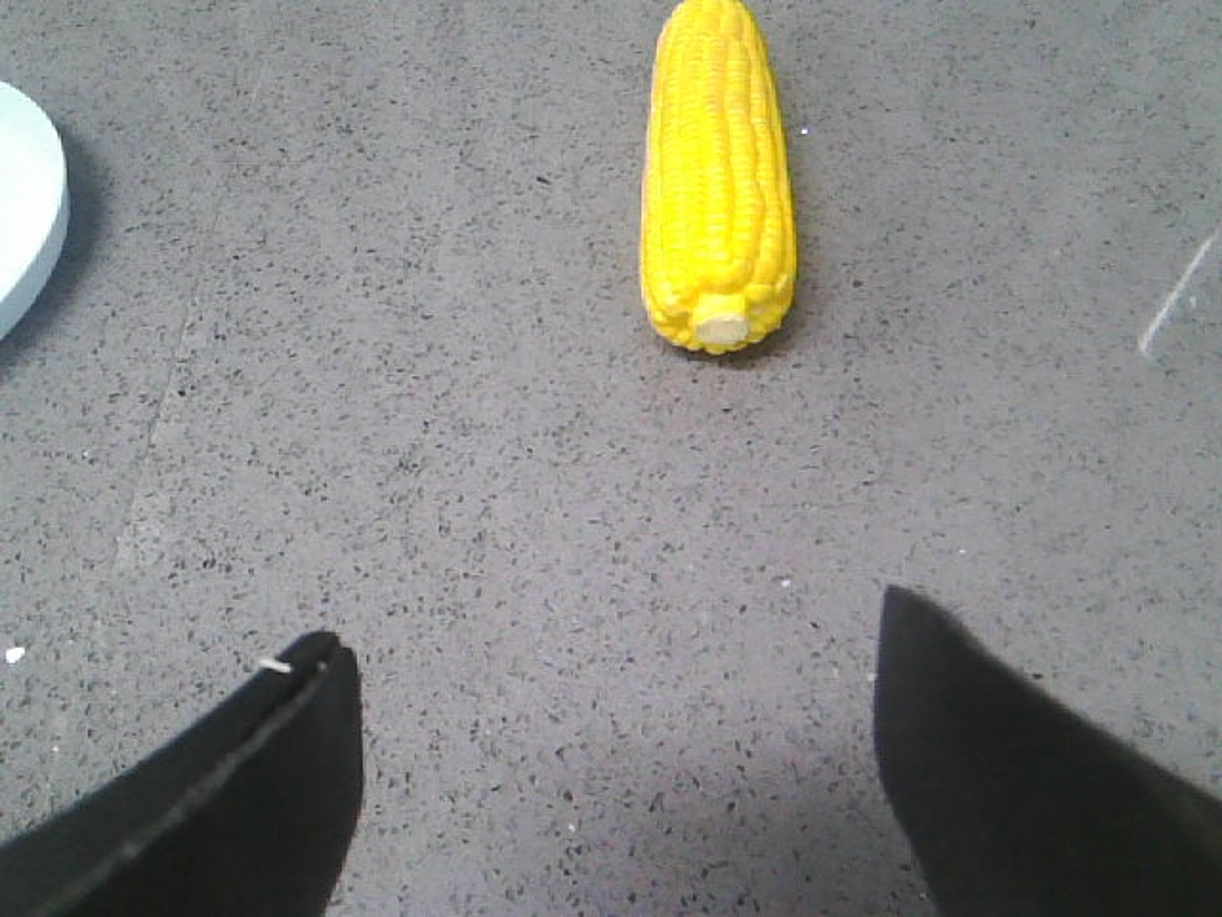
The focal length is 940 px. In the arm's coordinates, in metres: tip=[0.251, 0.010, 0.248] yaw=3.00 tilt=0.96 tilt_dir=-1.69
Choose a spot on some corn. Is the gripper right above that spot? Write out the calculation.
Corn: pixel (720, 176)
Spot straight below the gripper: (654, 893)
Error right in the picture ≈ 0.030 m
Error up in the picture ≈ 0.197 m
Picture right, in the arm's axes = (cos(yaw), sin(yaw)) = (cos(3.00), sin(3.00)) = (-0.990, 0.141)
Picture up, in the arm's axes = (-sin(yaw), cos(yaw)) = (-0.141, -0.990)
Move = error right · picture right + error up · picture up = 0.030 · (-0.990, 0.141) + 0.197 · (-0.141, -0.990) = (-0.057, -0.191) m
Goal = tip + move = (0.251, 0.010) + (-0.057, -0.191) = (0.194, -0.181) m
Distance to move = √((-0.057)² + (-0.191)²) = 0.199 m
Lined up (within 0.02 m)? 0.199 ≥ 0.02, so no
